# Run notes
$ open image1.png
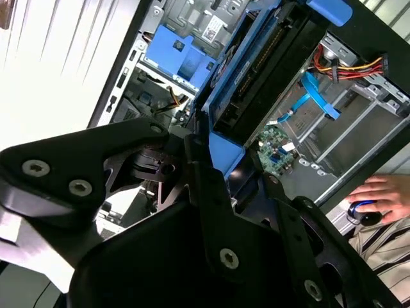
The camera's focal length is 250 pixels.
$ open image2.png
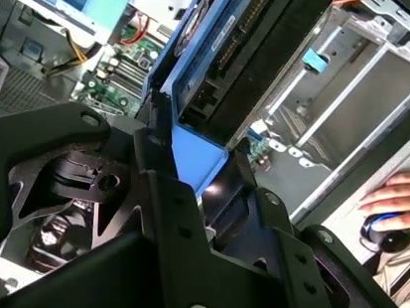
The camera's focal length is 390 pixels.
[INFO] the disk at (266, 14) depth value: 0.130 meters
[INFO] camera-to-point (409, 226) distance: 0.557 meters
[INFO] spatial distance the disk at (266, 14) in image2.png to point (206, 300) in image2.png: 0.096 meters
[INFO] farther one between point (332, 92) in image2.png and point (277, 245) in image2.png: point (332, 92) in image2.png
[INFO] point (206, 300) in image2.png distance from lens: 0.070 meters
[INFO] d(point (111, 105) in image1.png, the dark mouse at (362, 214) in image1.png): 0.558 meters
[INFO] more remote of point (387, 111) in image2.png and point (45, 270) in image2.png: point (45, 270) in image2.png
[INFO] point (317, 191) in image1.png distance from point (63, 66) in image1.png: 0.487 meters
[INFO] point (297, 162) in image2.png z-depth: 0.462 meters
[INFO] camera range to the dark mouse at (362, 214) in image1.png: 0.553 meters
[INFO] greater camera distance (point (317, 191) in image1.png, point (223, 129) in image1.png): point (317, 191) in image1.png
